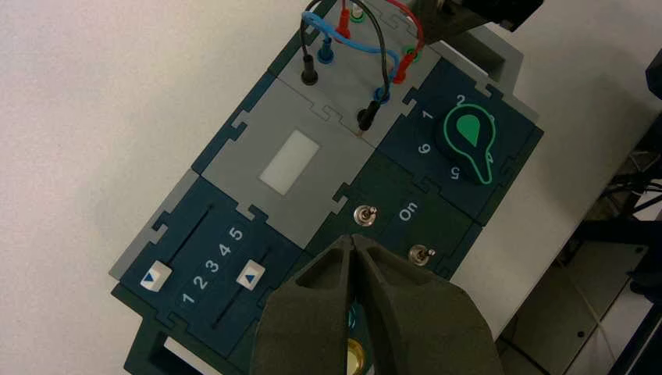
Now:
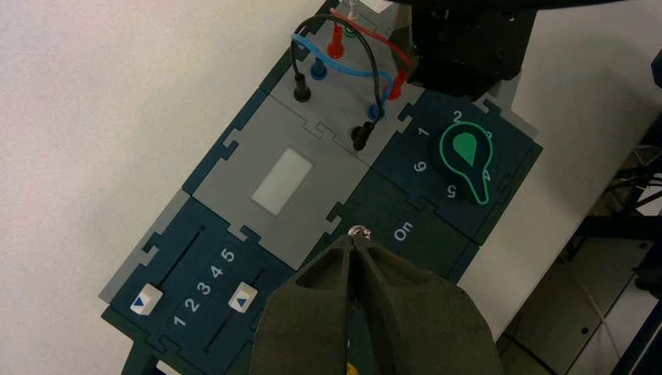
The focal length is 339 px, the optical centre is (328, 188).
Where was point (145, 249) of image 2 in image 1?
[154, 227]
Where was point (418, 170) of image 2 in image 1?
[422, 152]
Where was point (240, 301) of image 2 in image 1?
[249, 278]
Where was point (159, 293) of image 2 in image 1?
[168, 270]
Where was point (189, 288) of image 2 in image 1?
[197, 266]
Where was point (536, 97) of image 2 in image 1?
[537, 86]
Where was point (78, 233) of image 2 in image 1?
[85, 217]
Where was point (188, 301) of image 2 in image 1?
[197, 279]
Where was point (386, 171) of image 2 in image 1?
[391, 153]
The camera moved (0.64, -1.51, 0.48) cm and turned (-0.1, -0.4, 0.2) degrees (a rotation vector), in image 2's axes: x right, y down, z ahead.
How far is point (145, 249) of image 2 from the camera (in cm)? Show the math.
In image 1: (154, 227)
Lens distortion: small
Without the rotation = (154, 227) rotated by (0.1, 0.4, -0.2) degrees = (157, 227)
Disparity in y = 227 - 249 = -22 px
Pixels from centre = 227 - 188 = 39 px
Depth = (focal length * move down - pixels from centre * move ahead) / disparity = (339 * (-1.51) - 39 * 0.48) / (-22) = (-511.89 - 18.72) / (-22) = -530.61 / (-22) = 24.1 cm
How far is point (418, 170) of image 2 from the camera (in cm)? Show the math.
In image 1: (422, 152)
Lens distortion: small
Without the rotation = (422, 152) rotated by (0.1, 0.4, -0.2) degrees = (424, 151)
Disparity in y = 151 - 170 = -19 px
Pixels from centre = 151 - 188 = -37 px
Depth = (focal length * move down - pixels from centre * move ahead) / disparity = (339 * (-1.51) - (-37) * 0.48) / (-19) = (-511.89 - (-17.76)) / (-19) = -494.13 / (-19) = 26.0 cm
